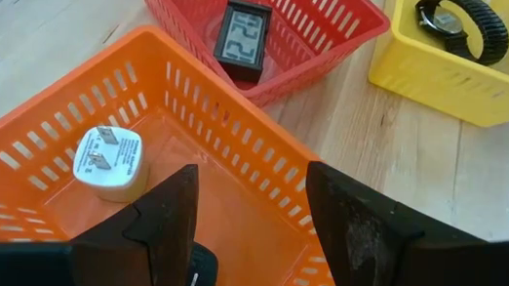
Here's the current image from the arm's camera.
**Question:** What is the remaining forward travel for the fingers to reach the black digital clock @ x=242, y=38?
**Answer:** 13.7 centimeters.

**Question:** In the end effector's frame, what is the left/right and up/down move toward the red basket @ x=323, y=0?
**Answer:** Right 5.5 centimeters, up 5.9 centimeters.

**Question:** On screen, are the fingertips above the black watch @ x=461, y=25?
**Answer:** No.

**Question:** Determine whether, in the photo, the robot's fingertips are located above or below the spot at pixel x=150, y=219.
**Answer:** Above.

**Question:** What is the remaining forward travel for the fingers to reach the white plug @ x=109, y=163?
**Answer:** 3.9 centimeters.

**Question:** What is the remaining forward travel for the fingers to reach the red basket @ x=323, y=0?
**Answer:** 13.6 centimeters.

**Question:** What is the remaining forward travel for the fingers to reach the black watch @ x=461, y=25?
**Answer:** 17.3 centimeters.

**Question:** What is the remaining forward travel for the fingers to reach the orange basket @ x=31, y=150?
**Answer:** 3.7 centimeters.

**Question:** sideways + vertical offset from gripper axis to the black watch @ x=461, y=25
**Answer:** Right 18.3 centimeters, up 4.0 centimeters.

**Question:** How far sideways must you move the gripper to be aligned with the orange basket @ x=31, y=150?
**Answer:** Left 10.2 centimeters.

